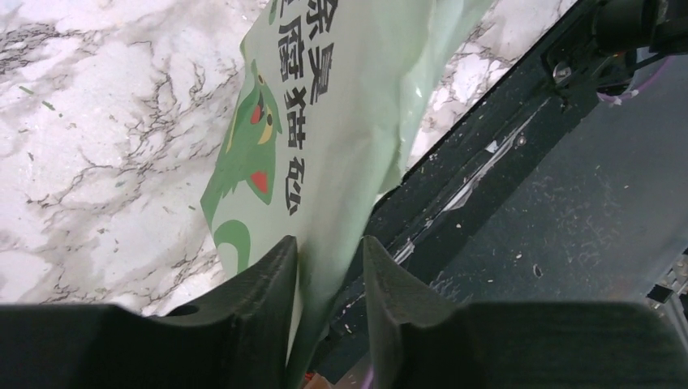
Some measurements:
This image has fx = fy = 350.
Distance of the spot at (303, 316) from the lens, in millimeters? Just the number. 125
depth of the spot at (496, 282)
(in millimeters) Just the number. 481
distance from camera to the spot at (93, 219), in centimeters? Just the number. 29.4
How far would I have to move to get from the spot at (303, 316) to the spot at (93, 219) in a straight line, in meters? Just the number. 0.262
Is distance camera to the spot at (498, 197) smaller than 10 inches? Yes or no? no
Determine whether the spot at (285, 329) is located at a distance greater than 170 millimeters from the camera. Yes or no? no
